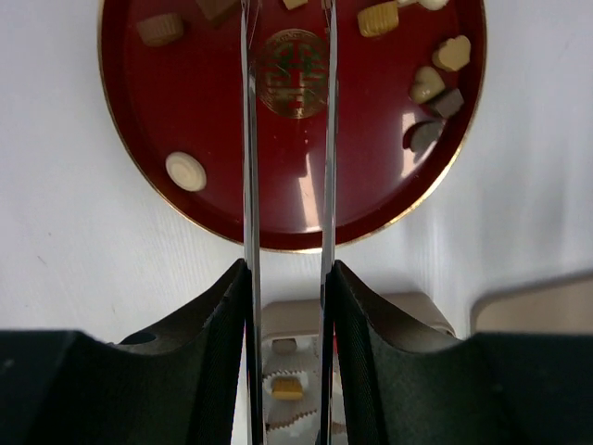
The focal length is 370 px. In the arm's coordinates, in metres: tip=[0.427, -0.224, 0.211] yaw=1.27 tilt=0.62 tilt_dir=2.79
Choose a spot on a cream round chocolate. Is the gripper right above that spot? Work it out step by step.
Cream round chocolate: at (186, 171)
Spot straight below the gripper: (283, 191)
Offset right in the picture ≈ -0.083 m
Offset up in the picture ≈ 0.020 m
Picture right, in the arm's axes = (cos(yaw), sin(yaw)) = (cos(1.27), sin(1.27)) = (0.296, 0.955)
Picture up, in the arm's axes = (-sin(yaw), cos(yaw)) = (-0.955, 0.296)
Move = offset right × picture right + offset up × picture up = -0.083 × (0.296, 0.955) + 0.020 × (-0.955, 0.296) = (-0.044, -0.073) m
New position = tip + move = (0.427, -0.224) + (-0.044, -0.073) = (0.383, -0.297) m
Length of the move = √((-0.044)² + (-0.073)²) = 0.085 m
Lined up (within 0.02 m)? 0.085 ≥ 0.02, so no
